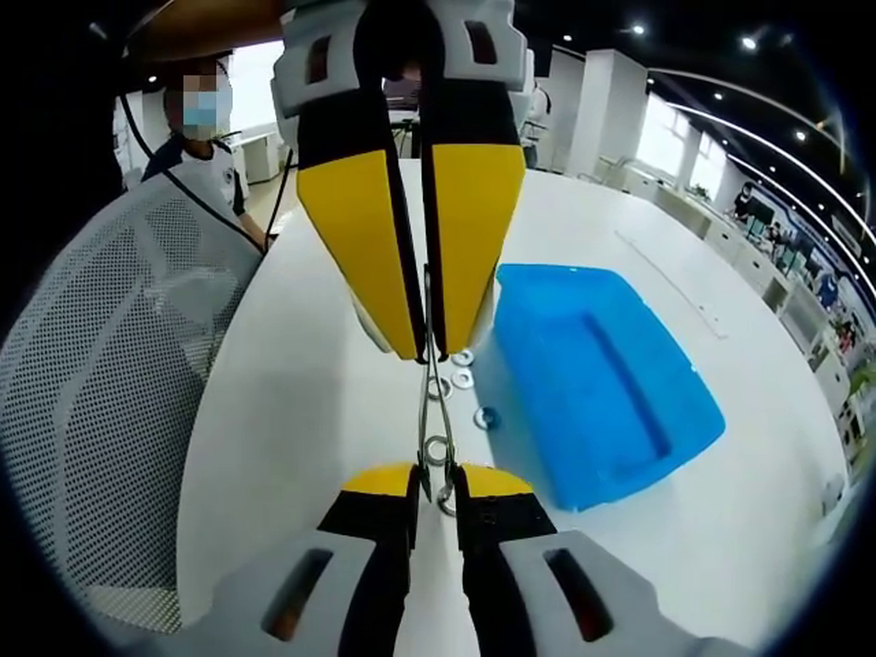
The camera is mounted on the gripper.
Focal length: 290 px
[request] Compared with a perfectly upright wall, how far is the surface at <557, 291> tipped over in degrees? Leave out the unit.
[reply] 5
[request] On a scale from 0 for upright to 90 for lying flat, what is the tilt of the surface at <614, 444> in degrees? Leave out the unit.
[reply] 89
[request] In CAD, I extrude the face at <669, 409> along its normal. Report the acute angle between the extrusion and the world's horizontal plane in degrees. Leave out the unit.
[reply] 6
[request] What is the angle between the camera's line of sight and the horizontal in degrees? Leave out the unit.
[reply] 43
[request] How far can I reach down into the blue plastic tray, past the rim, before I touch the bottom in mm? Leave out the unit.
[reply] 50
